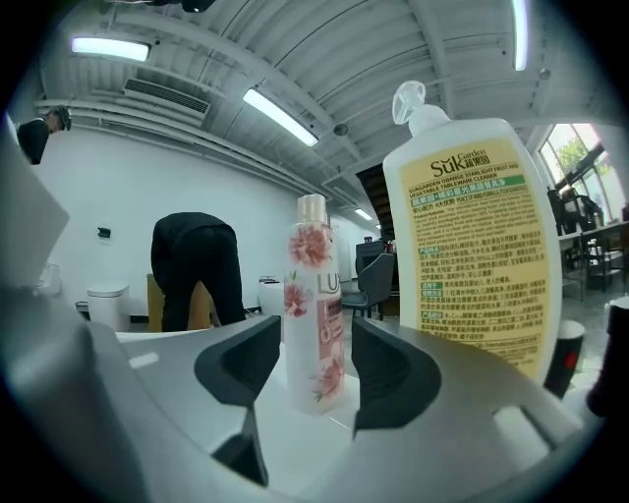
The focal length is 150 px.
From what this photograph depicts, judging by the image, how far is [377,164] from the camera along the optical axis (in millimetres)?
2558

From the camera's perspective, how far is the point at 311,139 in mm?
1875

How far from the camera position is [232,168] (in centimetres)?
228.4

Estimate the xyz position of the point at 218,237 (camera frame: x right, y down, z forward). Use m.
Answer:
(-0.517, -0.059, 0.712)

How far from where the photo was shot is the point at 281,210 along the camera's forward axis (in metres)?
3.020

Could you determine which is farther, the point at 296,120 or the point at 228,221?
the point at 228,221

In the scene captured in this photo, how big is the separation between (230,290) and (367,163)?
2984mm

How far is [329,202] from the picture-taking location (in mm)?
4371

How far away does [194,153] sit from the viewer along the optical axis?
1698 millimetres

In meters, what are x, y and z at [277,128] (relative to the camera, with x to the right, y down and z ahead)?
(-0.598, -1.918, 1.951)

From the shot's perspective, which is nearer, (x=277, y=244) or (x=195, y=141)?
(x=195, y=141)

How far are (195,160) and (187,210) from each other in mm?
870

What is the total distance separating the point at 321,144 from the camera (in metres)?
2.384

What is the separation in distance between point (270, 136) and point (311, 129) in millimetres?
686

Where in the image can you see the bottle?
(314,314)

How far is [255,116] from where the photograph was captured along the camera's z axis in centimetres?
166.9

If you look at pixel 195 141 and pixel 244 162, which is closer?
pixel 195 141

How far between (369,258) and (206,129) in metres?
3.224
